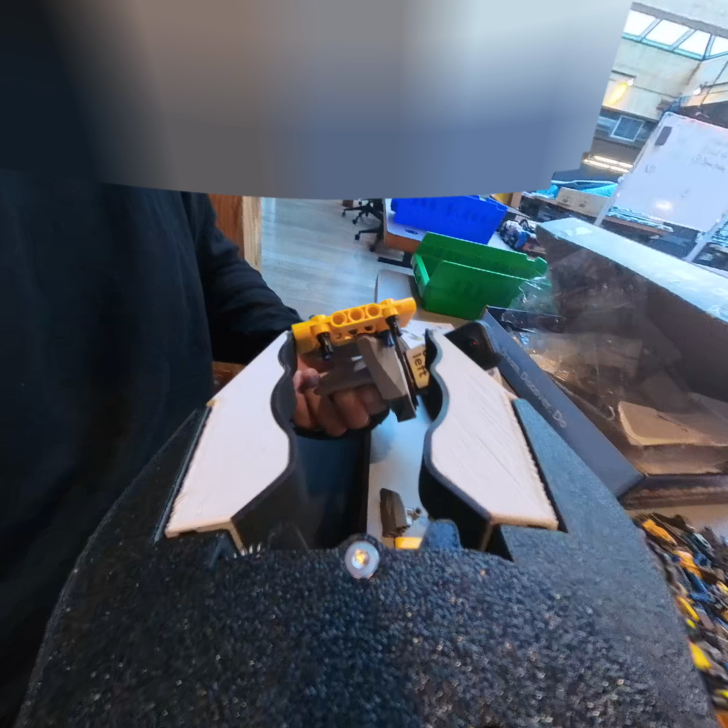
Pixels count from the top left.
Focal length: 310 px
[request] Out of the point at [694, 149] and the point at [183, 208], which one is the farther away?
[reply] the point at [694, 149]
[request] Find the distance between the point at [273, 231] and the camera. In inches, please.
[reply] 123.8 inches
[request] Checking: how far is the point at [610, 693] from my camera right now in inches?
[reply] 1.5 inches
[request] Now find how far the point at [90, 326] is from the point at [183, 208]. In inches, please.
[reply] 6.3 inches
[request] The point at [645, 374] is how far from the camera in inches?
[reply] 15.2 inches
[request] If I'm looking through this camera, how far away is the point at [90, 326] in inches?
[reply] 6.9 inches
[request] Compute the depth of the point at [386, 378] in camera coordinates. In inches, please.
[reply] 6.6 inches
